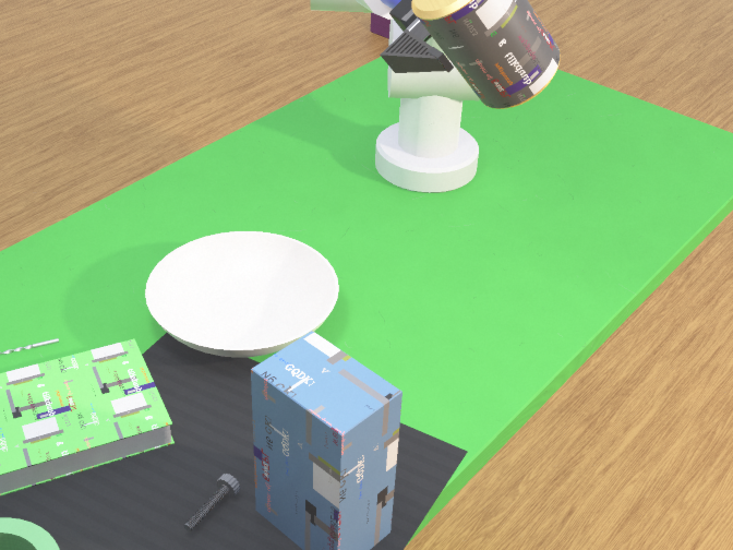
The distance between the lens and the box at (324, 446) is 72 cm.
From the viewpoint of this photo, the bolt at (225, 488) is 85 cm away.
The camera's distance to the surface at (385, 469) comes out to 77 cm.
